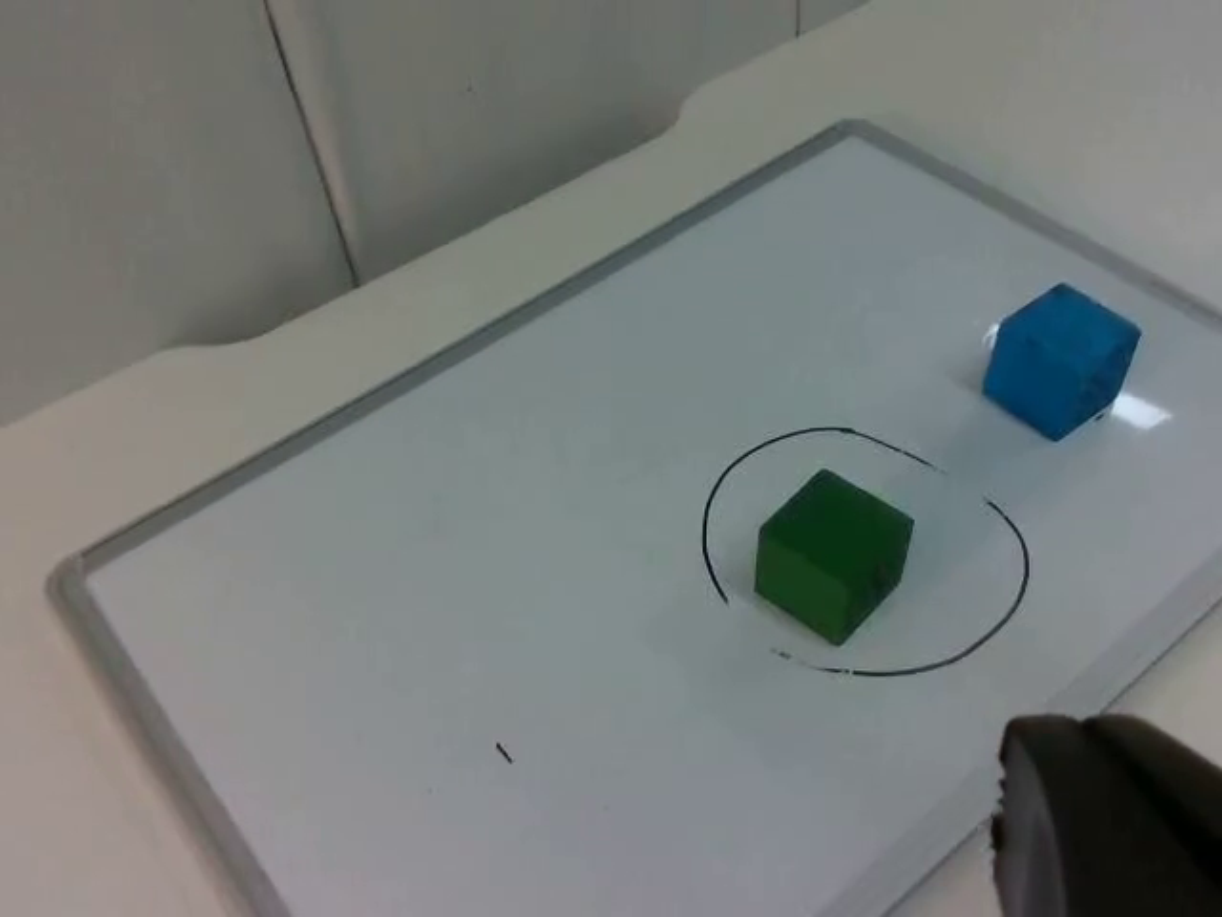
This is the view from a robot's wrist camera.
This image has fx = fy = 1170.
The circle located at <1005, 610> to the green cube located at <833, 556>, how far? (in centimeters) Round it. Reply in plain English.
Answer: The Euclidean distance from the circle located at <1005, 610> to the green cube located at <833, 556> measures 10cm.
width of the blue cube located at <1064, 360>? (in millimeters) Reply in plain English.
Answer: The true width of the blue cube located at <1064, 360> is 76mm.
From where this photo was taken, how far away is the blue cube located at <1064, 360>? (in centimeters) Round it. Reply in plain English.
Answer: From the lens, the blue cube located at <1064, 360> is about 58cm away.
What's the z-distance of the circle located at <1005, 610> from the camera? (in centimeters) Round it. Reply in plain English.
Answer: The range from the camera to the circle located at <1005, 610> is 54cm.
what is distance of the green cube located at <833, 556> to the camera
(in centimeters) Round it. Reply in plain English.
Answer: The z-distance from the camera to the green cube located at <833, 556> is 50cm.
